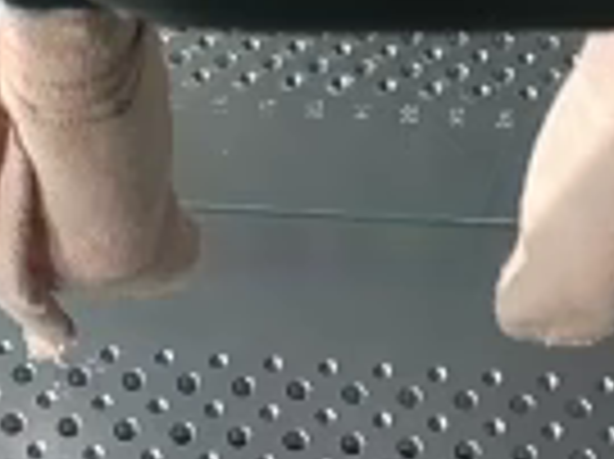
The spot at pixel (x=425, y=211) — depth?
About 54.8 cm from the camera.

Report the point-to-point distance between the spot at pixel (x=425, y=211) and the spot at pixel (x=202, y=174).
Estimated: 9.1 cm.

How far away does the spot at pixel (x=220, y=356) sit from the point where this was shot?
50.7 cm.

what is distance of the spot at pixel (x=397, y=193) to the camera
About 55.3 cm.

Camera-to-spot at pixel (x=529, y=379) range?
50.5 cm.

